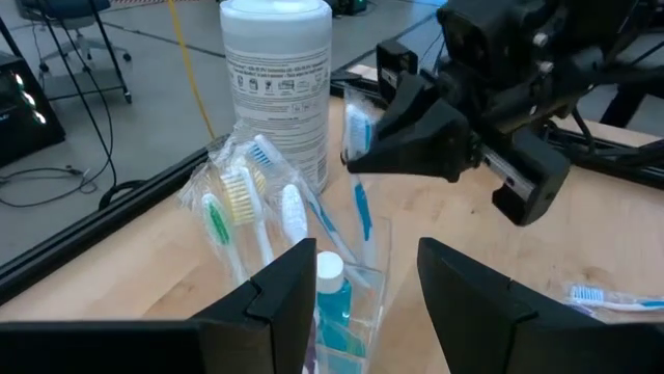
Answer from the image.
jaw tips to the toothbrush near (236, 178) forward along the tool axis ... 2.8 inches.
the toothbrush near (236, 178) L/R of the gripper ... Left.
